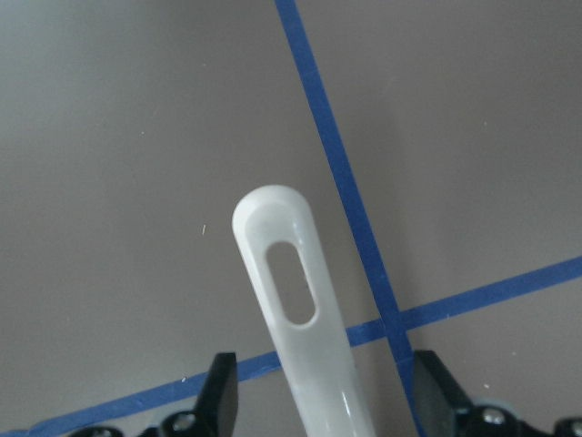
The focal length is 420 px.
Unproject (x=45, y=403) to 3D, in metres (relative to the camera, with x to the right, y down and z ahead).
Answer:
(-0.128, 0.095, 0.218)

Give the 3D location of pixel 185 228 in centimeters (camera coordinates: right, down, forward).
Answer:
(-5.5, 0.4, 21.7)

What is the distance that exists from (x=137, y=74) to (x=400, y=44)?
13.6cm

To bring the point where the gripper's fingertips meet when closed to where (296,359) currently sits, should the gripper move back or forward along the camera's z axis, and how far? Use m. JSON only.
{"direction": "forward", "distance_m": 0.050}

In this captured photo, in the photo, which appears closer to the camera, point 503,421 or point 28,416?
point 503,421

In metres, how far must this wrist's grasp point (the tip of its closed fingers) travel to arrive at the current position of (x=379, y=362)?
0.060

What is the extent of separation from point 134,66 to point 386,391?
0.210m

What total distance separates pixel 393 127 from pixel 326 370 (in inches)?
4.96

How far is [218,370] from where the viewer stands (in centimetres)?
13.6

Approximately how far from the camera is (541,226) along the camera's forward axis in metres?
0.208

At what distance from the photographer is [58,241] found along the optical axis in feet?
0.721

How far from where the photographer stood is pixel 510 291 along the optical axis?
0.208 m

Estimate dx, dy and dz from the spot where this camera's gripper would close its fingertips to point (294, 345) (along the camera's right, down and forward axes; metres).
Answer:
(-0.011, 0.005, 0.051)

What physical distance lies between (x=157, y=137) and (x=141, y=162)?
1.5cm

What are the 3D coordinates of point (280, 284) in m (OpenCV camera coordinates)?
(-0.006, 0.033, 0.213)

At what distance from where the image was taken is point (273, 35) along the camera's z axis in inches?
8.55

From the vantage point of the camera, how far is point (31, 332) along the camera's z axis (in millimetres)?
219

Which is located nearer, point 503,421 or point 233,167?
point 503,421

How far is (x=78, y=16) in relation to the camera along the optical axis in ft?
0.730

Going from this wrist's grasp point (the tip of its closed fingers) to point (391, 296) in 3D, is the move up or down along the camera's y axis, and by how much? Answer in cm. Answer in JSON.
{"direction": "up", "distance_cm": 2.0}

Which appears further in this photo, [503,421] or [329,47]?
[329,47]

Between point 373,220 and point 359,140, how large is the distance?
0.135 ft

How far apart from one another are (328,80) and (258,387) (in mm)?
159

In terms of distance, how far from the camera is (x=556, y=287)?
0.680ft

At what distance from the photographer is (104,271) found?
218 millimetres
